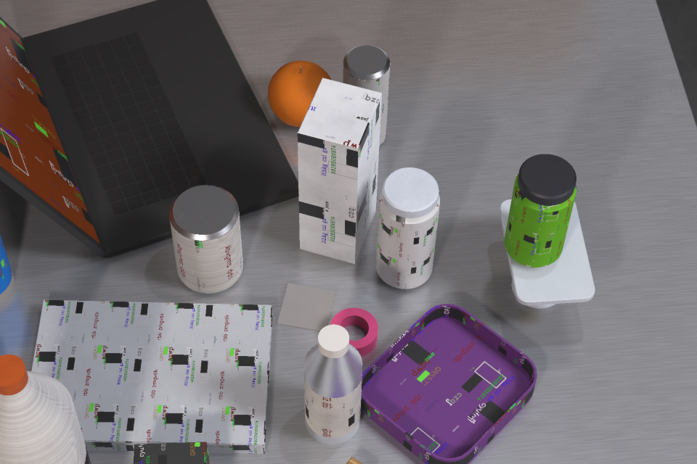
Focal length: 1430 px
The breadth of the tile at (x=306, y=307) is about 5 cm.
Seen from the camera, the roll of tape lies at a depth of 155 cm.
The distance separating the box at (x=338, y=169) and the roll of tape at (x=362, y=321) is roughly 18 cm.
